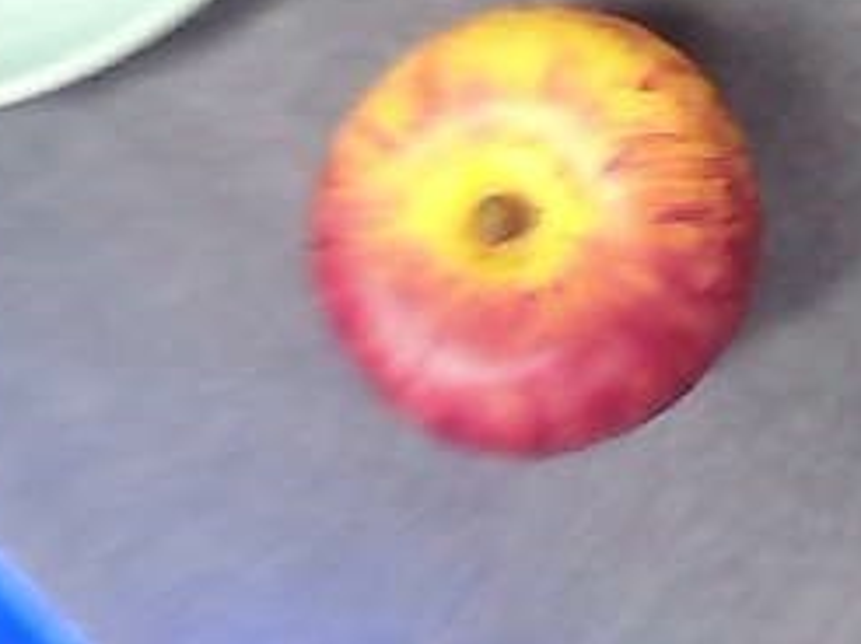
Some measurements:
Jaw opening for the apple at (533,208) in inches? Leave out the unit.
2.7
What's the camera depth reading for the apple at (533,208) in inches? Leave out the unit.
9.4
